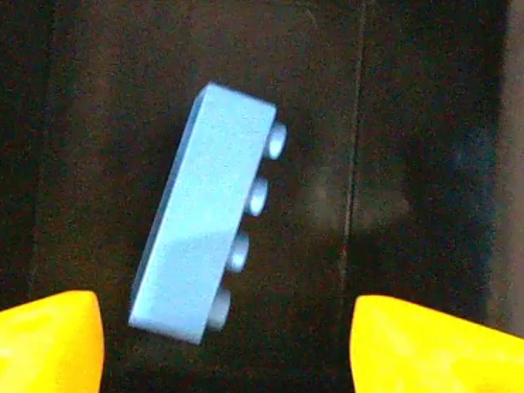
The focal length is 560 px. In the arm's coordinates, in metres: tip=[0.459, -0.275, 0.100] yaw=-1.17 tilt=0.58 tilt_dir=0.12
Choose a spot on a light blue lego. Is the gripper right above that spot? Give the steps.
Light blue lego: pixel (204, 215)
Spot straight below the gripper: (197, 275)
Error right in the image ≈ 0.001 m
Error up in the image ≈ 0.016 m
Image right, in the arm's axes = (cos(yaw), sin(yaw)) = (cos(-1.17), sin(-1.17)) = (0.390, -0.921)
Image up, in the arm's axes = (-sin(yaw), cos(yaw)) = (0.921, 0.390)
Move = error right × image right + error up × image up = 0.001 × (0.390, -0.921) + 0.016 × (0.921, 0.390) = (0.015, 0.005) m
New position = tip + move = (0.459, -0.275) + (0.015, 0.005) = (0.474, -0.270) m
Distance to move = √(0.015² + 0.005²) = 0.016 m
Lined up (within 0.02 m)? 0.016 < 0.02, so yes
